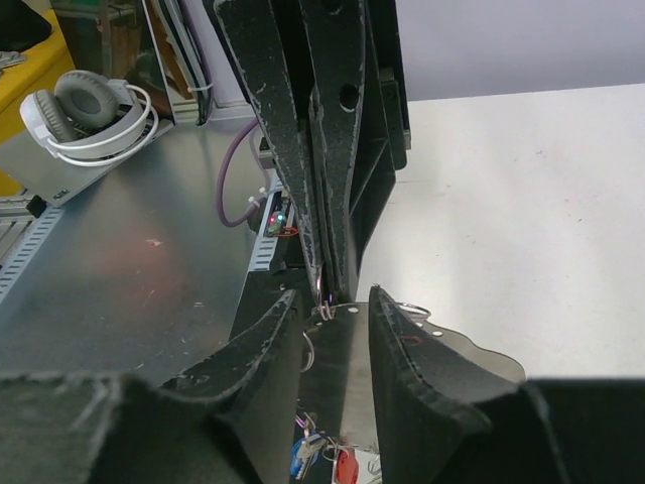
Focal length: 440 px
Relative to the camera, the spot at (23, 55) sits at a depth of 246 centimetres.
In this image, the depth of the spot at (407, 193) is roughly 58 centimetres.
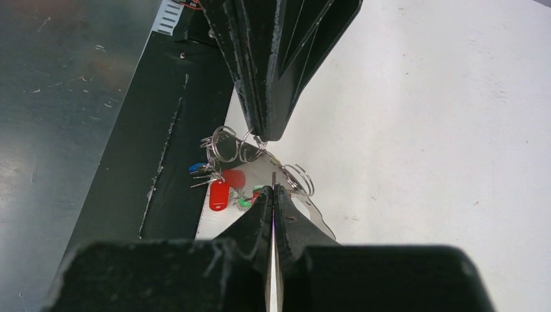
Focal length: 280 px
Relative to the camera, the spot at (62, 279) sits at a depth of 3 centimetres.
In this image, the depth of the spot at (447, 188) is roughly 44 centimetres.
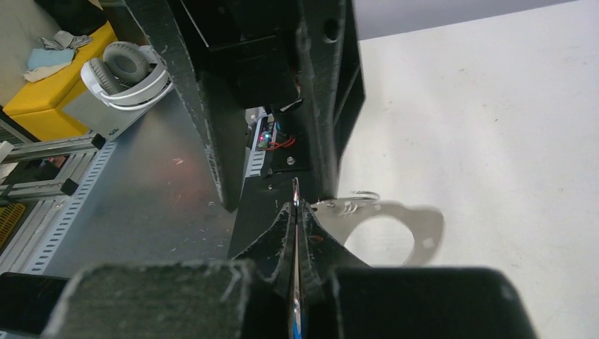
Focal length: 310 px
Relative to the camera, the spot at (392, 198) sits at a depth of 42 centimetres.
In this image, the depth of the spot at (552, 15) is roughly 58 centimetres.
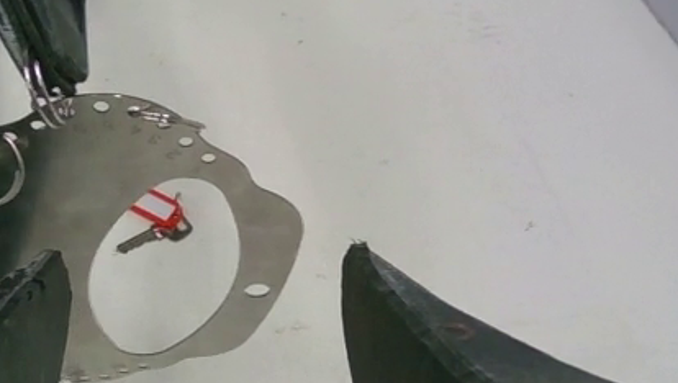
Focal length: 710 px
Relative to the camera, the spot at (123, 138) sits at a depth of 20 centimetres.
In this image, the depth of the spot at (632, 167) is roughly 66 centimetres.
